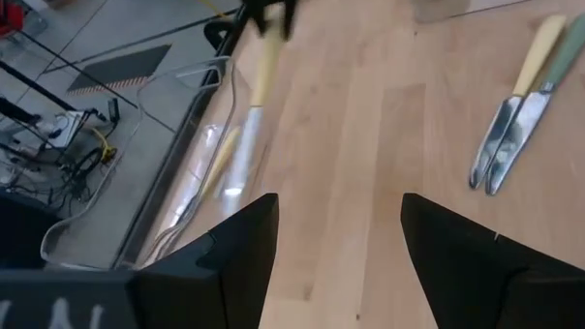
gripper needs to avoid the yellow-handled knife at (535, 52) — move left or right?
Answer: left
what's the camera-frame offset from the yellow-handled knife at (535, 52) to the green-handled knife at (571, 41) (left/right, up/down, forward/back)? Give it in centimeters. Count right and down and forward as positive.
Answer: 2.8, -0.8, -1.2
